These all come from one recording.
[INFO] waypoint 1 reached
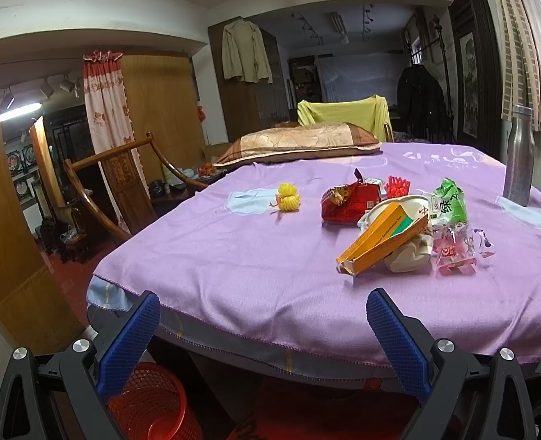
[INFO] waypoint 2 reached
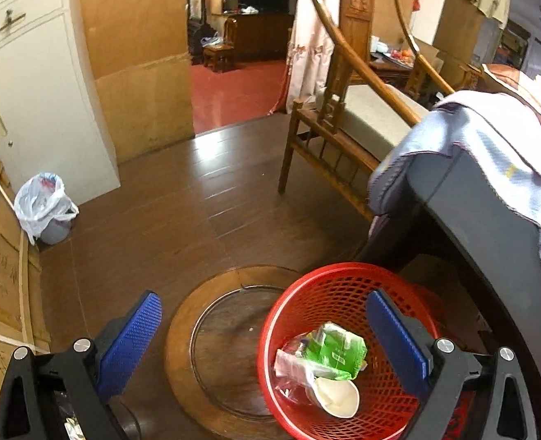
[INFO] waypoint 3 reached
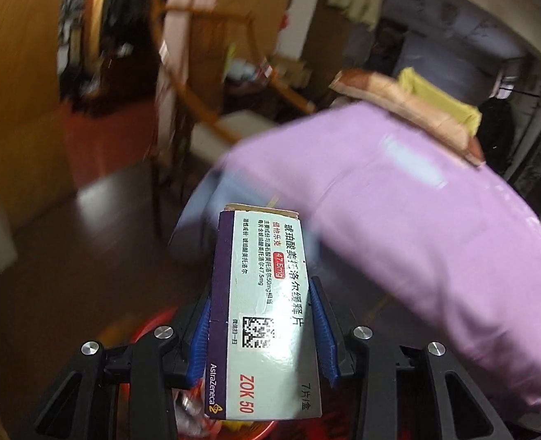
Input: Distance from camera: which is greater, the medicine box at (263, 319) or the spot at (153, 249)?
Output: The spot at (153, 249).
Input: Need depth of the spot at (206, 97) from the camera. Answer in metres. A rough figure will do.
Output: 0.9m.
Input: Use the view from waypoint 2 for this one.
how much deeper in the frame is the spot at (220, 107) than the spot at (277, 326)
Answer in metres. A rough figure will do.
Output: 1.6m.
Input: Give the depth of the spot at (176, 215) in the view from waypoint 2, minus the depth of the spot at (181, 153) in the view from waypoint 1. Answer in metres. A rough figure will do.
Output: -1.5m.
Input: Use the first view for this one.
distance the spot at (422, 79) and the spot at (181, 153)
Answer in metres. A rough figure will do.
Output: 2.6m.
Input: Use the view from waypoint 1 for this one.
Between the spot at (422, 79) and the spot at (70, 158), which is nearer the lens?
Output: The spot at (422, 79).
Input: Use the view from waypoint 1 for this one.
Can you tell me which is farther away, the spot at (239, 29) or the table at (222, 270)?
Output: The spot at (239, 29).
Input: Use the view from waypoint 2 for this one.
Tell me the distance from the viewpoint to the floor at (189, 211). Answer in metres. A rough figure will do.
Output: 1.0m.
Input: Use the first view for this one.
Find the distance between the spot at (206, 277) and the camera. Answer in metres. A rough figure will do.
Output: 0.3m.
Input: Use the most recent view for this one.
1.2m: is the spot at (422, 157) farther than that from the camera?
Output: No.
